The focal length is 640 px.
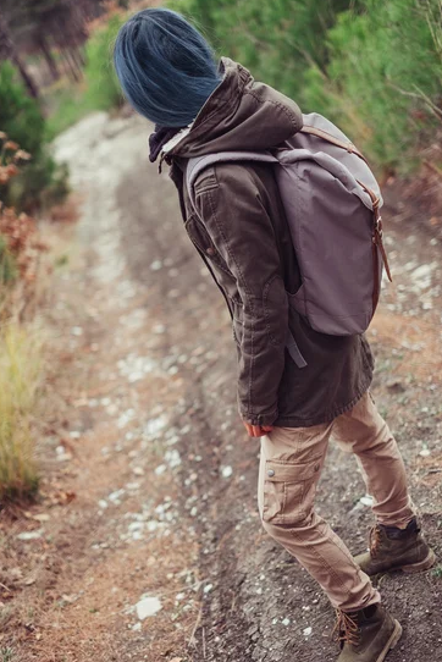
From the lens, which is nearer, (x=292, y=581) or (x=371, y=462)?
(x=371, y=462)

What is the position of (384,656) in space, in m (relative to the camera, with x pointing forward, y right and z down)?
(2.12, 0.54, 1.07)

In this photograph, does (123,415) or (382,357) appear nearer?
(382,357)

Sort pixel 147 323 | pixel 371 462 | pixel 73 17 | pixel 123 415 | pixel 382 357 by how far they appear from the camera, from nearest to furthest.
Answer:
pixel 371 462, pixel 382 357, pixel 123 415, pixel 147 323, pixel 73 17

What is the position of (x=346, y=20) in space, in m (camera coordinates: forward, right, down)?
(5.59, 1.08, -2.67)

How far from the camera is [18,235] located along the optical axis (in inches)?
252

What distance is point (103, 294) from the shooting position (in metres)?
7.34

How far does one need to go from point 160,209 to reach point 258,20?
9.84ft

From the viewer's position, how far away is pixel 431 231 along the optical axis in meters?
4.79

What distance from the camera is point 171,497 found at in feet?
12.5

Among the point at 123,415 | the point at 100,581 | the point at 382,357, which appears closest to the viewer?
the point at 100,581

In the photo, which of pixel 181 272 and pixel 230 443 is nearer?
pixel 230 443

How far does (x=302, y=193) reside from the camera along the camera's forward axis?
1.69 m

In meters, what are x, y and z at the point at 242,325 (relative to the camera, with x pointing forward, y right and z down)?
(1.80, 0.06, -0.02)

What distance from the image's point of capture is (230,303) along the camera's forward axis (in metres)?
1.93

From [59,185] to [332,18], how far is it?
5.48 m

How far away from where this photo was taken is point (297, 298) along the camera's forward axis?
1.80m

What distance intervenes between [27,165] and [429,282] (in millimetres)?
6603

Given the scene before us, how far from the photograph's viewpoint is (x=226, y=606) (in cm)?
281

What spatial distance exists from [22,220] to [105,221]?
11.0ft

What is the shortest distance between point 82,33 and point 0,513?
27.6 meters

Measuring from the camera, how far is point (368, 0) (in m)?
4.94

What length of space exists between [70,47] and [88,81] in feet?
37.9
